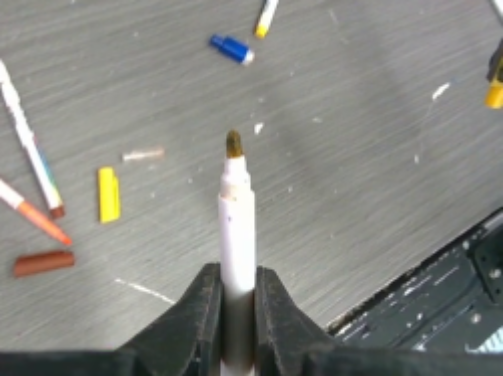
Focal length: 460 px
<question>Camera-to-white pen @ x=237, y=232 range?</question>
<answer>about 11.2 cm</answer>
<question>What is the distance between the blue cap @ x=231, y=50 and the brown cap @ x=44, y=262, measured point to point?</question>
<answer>about 23.7 cm</answer>
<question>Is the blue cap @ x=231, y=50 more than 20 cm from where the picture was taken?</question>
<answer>yes</answer>
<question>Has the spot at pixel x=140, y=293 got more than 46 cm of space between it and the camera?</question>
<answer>no</answer>
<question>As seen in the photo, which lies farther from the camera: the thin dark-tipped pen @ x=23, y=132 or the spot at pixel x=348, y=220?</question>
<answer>the spot at pixel x=348, y=220</answer>
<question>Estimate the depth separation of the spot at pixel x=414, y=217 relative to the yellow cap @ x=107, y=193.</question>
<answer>about 13.1 cm</answer>
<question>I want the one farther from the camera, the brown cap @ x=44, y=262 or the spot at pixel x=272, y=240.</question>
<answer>the spot at pixel x=272, y=240</answer>
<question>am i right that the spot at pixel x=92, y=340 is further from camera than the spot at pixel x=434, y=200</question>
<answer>no</answer>
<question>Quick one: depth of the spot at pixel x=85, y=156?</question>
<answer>about 35.9 cm</answer>
